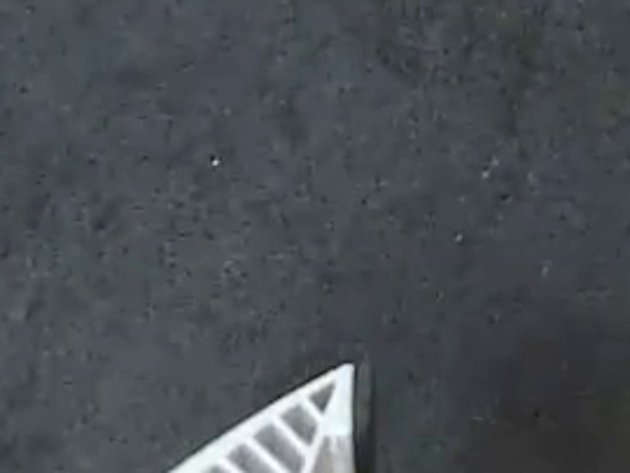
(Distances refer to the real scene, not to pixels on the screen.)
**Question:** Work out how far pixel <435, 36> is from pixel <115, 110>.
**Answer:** 5.4 centimeters

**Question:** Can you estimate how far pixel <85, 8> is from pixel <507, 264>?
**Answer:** 8.0 centimeters

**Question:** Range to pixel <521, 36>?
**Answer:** 17.6 centimeters

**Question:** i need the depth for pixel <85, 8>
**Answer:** 17.7 centimeters

